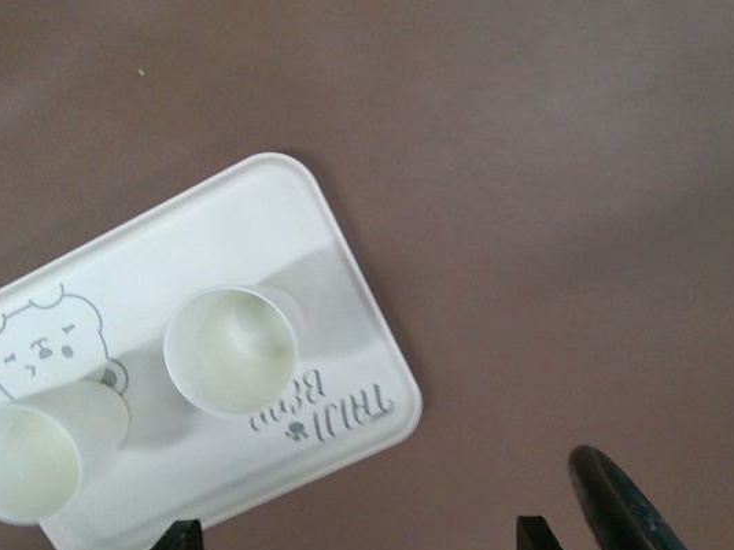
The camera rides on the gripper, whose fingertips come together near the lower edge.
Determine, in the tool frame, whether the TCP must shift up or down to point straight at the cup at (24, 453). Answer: down
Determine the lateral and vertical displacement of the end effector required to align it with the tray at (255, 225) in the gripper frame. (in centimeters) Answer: left by 8.1 centimeters and up by 10.8 centimeters
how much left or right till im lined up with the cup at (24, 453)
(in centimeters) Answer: left by 22.1 centimeters
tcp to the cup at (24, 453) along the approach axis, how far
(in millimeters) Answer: ~167 millimeters
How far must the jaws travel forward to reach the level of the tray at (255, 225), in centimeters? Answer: ~21.2 centimeters
